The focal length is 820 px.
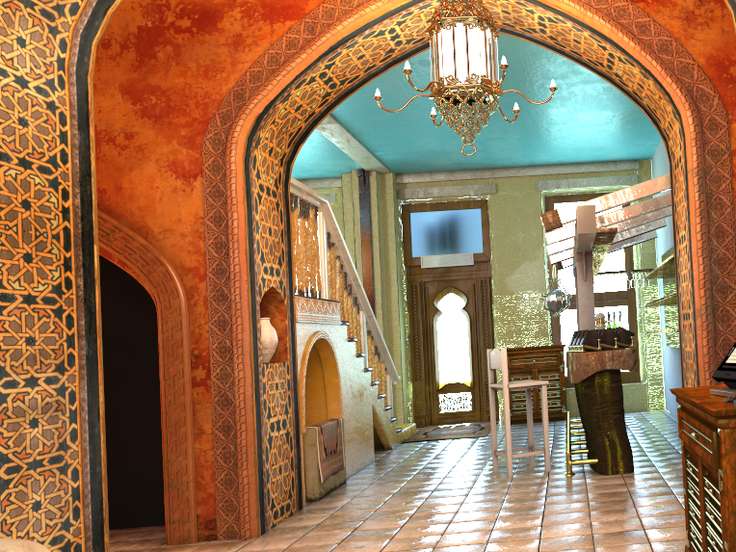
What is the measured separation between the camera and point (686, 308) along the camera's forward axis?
22.2ft

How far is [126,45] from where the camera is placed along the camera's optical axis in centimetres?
744

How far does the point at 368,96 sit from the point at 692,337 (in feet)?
17.7

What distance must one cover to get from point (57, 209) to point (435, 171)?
408 inches

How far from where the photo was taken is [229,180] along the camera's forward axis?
7.09 m

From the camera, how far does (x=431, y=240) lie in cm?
1484

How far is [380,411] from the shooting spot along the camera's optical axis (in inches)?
442

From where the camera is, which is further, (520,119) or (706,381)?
(520,119)

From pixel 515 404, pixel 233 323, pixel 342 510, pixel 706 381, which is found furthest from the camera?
pixel 515 404

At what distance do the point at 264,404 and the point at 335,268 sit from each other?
2.96 metres

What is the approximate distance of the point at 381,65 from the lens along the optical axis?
7970 mm

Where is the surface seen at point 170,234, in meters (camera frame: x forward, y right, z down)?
(7.25, -1.48, -0.32)

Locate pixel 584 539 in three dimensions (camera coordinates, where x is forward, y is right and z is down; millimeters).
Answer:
(5360, 1448, 1797)

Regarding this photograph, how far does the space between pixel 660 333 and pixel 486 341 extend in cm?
308

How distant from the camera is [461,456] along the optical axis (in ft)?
33.8

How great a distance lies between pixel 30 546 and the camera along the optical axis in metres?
1.26

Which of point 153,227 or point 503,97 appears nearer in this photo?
point 153,227

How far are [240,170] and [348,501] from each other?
3.19m

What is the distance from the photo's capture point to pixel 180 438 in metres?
7.07

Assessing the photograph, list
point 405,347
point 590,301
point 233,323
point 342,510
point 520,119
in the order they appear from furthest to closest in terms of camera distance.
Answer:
1. point 405,347
2. point 520,119
3. point 590,301
4. point 342,510
5. point 233,323

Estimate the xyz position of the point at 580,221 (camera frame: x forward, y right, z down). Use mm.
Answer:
(7328, 1877, -513)

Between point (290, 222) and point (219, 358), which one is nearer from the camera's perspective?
point (219, 358)

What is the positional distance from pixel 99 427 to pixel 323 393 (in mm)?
4605
